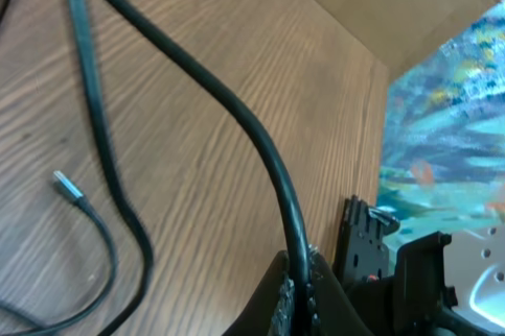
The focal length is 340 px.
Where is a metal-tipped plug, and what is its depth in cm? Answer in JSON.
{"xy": [65, 186], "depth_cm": 27.6}
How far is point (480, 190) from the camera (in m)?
1.000
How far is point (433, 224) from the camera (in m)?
1.162
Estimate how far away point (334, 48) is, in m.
0.653
